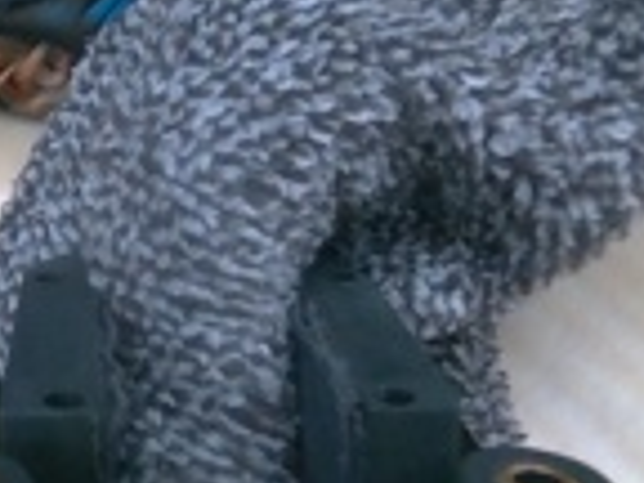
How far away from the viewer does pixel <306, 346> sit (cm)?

9 cm

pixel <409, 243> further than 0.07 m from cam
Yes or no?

Yes

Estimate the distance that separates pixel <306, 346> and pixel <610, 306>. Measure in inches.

2 in

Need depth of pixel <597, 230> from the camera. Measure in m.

0.10 m

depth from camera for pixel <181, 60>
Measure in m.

0.10 m

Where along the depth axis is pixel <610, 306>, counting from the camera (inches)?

5 in

